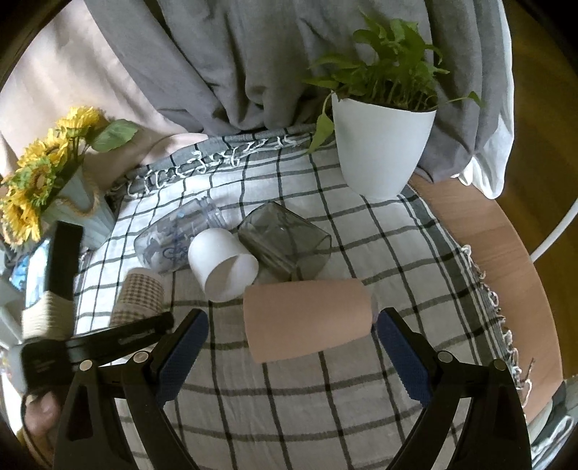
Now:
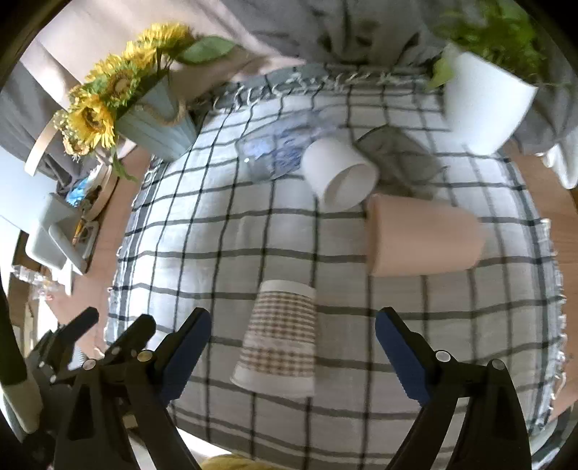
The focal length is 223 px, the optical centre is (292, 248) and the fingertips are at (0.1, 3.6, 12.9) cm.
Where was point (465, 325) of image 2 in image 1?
[376, 386]
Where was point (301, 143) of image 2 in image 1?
[196, 231]
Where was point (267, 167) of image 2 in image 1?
[164, 262]
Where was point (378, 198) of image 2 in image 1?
[246, 293]
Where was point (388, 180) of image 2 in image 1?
[273, 262]
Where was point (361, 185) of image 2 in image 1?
[246, 272]
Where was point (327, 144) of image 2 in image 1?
[207, 237]
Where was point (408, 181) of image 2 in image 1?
[293, 258]
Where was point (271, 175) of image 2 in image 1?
[171, 268]
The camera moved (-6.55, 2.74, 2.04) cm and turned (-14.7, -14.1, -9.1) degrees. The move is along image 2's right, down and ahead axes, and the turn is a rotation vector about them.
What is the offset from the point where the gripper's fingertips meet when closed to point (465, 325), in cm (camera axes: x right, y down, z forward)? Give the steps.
Match in image 1: (376, 386)
Lens distortion: too large to triangulate
Estimated depth: about 16.6 cm
Right of the camera: about 17.7 cm
Down from the camera: about 7.8 cm
Offset = (right, down, depth) - fingertips = (17.7, 7.8, 16.6) - (0.1, 3.6, 12.9) = (17.6, 4.2, 3.7) cm
Between the fingers? no
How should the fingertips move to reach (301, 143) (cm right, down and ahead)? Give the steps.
Match in image 1: (196, 231)
Lens distortion: too large to triangulate
Estimated depth: about 23.5 cm
Right of the camera: about 1.1 cm
Down from the camera: about -12.0 cm
Offset = (right, down, depth) - fingertips = (1.1, -12.0, 23.5) - (0.1, 3.6, 12.9) = (1.0, -15.6, 10.6) cm
Between the fingers? no
